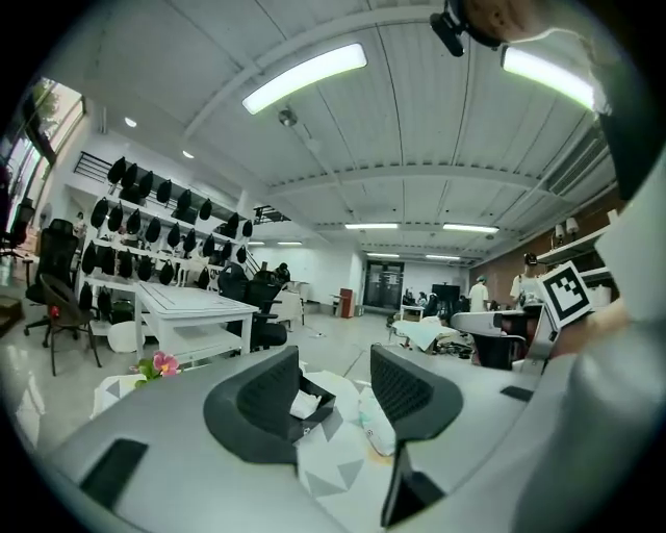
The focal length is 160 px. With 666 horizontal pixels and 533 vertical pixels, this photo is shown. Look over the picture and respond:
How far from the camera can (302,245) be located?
18.335 feet

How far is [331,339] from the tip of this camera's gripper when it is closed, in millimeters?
3029

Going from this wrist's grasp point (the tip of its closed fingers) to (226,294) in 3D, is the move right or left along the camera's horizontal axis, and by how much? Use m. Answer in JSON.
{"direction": "left", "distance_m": 0.961}

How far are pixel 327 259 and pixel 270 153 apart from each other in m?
3.587

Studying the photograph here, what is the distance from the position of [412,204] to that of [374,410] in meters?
3.531

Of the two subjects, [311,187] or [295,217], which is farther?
[295,217]

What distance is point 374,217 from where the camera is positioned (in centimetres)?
388.0

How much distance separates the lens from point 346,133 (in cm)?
167.2

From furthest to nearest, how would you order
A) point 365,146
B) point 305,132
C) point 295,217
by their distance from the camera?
1. point 295,217
2. point 365,146
3. point 305,132

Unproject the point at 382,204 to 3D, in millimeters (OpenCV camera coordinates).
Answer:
(1041, -1422, 3251)

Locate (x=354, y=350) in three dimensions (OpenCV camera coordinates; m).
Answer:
(0.320, 1.362, 2.453)

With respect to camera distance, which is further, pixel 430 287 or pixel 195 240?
pixel 430 287

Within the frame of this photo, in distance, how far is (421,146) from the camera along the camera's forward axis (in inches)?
63.08

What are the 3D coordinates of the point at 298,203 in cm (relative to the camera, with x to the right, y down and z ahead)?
(-92.7, -164.4, 372.4)

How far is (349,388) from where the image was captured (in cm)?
46.0

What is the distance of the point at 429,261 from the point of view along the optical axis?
5004 mm

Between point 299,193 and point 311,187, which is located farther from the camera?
point 299,193

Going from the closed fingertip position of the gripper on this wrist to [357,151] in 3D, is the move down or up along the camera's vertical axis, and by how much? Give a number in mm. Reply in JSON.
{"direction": "up", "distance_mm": 1744}

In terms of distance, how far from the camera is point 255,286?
166.1cm

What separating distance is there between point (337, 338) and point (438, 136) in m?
3.598

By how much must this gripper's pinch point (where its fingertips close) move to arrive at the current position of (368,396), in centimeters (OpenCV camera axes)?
(10.1, 35.8, 31.2)

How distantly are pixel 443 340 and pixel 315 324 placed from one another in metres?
2.947

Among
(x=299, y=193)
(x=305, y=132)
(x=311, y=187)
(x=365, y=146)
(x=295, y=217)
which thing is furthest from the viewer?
(x=295, y=217)

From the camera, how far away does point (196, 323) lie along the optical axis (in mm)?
575

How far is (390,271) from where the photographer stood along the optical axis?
5255 millimetres

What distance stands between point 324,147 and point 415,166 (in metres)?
1.367

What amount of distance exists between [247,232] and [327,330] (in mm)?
2583
